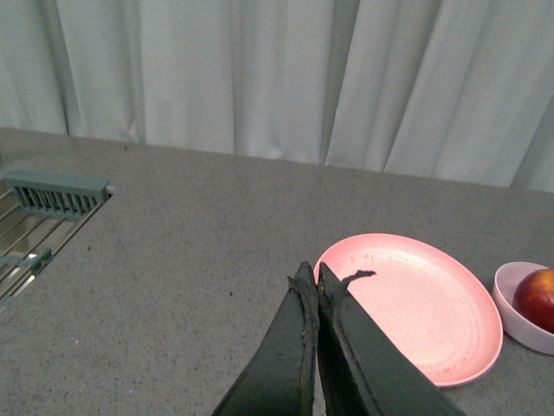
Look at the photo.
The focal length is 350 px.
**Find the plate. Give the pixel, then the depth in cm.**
(415, 302), 44 cm

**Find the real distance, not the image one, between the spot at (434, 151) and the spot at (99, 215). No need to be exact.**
Estimated: 64 cm.

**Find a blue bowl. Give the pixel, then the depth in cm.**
I can't tell, because I don't see any blue bowl.

